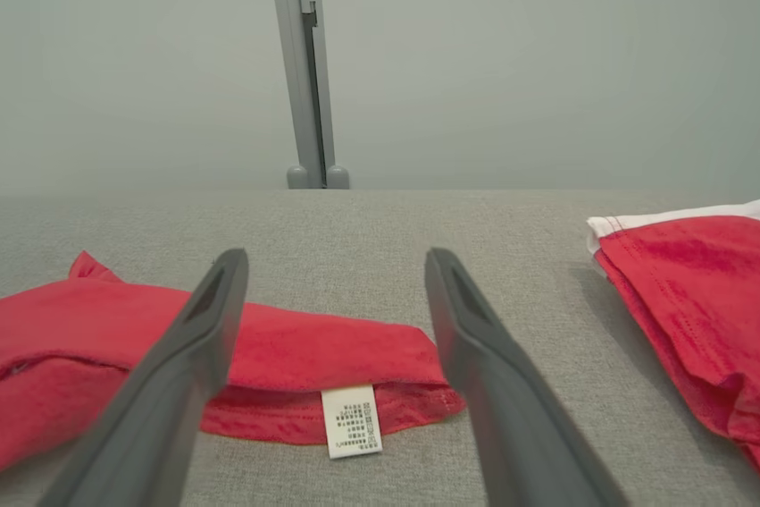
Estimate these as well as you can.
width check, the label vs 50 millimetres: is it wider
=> No.
